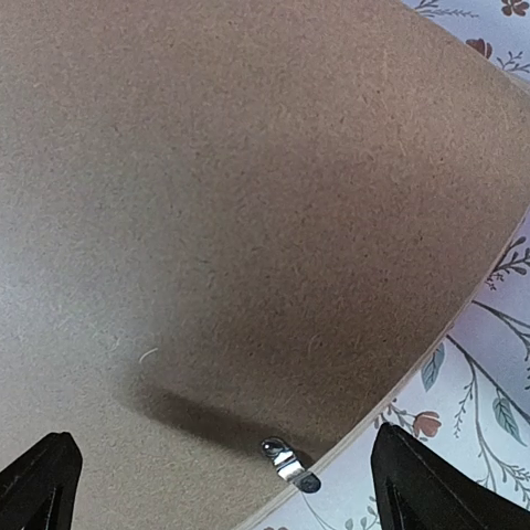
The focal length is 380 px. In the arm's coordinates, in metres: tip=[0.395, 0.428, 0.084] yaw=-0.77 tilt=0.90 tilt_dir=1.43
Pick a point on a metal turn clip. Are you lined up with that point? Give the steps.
Metal turn clip: pixel (276, 449)
Spot straight below the gripper: (238, 449)
Gap right in the picture ≈ 0.010 m
Gap up in the picture ≈ 0.000 m
Picture right, in the arm's axes = (cos(yaw), sin(yaw)) = (cos(-0.77), sin(-0.77)) = (0.718, -0.696)
Picture up, in the arm's axes = (-sin(yaw), cos(yaw)) = (0.696, 0.718)
Move = gap right × picture right + gap up × picture up = 0.010 × (0.718, -0.696) + 0.000 × (0.696, 0.718) = (0.007, -0.007) m
New position = tip + move = (0.395, 0.428) + (0.007, -0.007) = (0.402, 0.421) m
Distance to move = √(0.007² + (-0.007)²) = 0.010 m
Lined up (within 0.02 m)? 0.010 < 0.02, so yes
